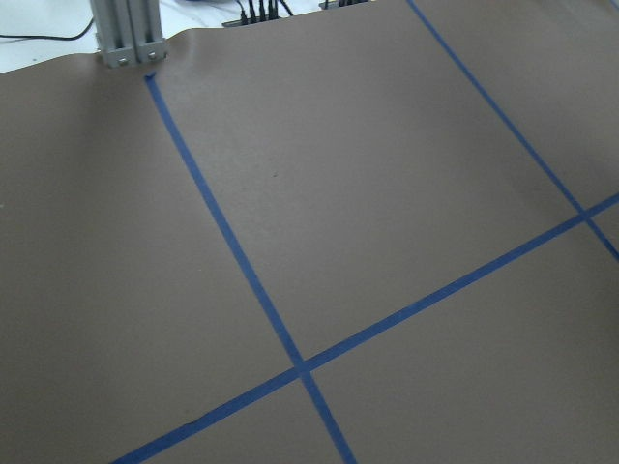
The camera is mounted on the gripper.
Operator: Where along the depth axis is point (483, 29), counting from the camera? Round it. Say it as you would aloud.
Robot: sixty-six centimetres
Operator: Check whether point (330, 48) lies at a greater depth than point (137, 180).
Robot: yes
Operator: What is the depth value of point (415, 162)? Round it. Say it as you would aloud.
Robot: fifty-two centimetres
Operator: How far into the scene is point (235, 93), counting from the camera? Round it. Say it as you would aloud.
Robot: fifty-one centimetres
